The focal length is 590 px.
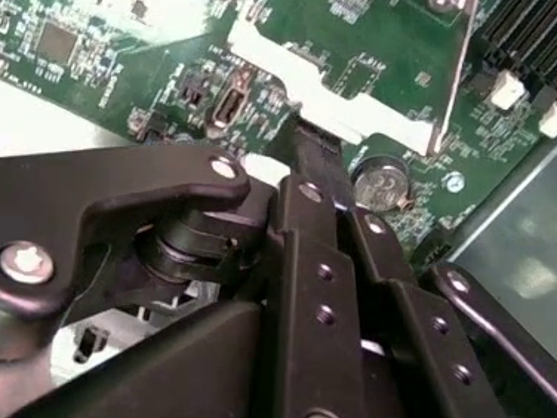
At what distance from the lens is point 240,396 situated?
73 mm

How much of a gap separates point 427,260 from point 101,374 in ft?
0.604

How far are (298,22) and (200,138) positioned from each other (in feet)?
0.176

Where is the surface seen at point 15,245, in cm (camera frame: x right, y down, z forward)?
(-3.3, 0.5, 7.2)

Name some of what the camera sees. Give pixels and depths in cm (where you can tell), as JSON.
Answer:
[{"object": "thin locking lever", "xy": [464, 60], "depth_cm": 19.1}, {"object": "cpu cover", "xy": [305, 65]}]

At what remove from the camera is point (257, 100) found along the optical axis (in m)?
0.200

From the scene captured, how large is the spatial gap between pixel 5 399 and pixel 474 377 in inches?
2.52

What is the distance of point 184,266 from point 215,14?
0.103m

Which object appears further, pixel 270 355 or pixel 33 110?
pixel 33 110

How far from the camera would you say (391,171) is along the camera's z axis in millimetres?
211

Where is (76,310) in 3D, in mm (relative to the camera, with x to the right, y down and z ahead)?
(-33, 17, 95)

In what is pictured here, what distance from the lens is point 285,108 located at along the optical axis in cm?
20.2

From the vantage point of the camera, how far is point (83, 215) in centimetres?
8.3

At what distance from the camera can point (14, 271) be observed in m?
0.068

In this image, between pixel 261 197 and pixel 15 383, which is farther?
pixel 261 197

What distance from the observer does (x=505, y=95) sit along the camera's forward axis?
7.10 inches

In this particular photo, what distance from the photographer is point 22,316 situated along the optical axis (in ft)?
0.217

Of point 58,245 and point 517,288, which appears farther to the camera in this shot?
point 517,288
